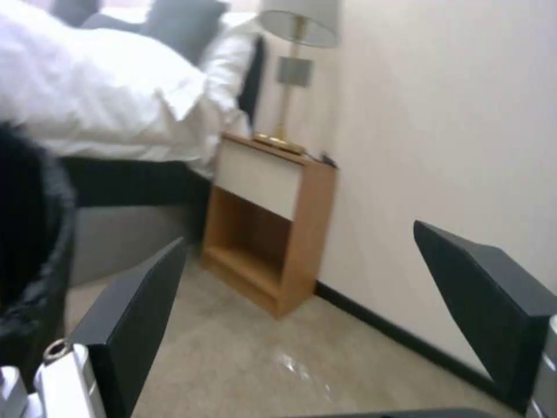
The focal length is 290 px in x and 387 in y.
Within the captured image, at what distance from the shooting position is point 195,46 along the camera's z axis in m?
1.21

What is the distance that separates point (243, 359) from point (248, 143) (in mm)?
557

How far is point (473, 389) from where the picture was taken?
984mm

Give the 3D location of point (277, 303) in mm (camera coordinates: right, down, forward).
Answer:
(-6, 260, 1024)

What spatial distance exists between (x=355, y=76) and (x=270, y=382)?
942 millimetres

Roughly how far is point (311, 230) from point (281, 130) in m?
0.32

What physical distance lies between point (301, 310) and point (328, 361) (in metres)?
0.24

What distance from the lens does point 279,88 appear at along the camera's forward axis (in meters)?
1.38

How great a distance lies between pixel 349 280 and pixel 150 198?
2.730ft

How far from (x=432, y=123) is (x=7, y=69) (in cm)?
122.7

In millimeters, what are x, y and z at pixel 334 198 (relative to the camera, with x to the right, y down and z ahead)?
(240, -27, 1230)

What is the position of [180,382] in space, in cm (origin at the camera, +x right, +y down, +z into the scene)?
(-23.1, 31.0, 66.6)

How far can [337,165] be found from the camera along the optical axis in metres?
1.24

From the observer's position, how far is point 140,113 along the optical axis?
0.85 m

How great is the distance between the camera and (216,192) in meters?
1.17

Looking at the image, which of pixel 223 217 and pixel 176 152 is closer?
pixel 176 152

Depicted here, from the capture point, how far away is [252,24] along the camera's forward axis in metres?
1.33

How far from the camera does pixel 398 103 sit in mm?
1106

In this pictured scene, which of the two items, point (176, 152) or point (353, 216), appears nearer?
point (176, 152)

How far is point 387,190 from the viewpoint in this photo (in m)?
1.13

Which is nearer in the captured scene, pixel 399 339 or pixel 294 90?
pixel 399 339
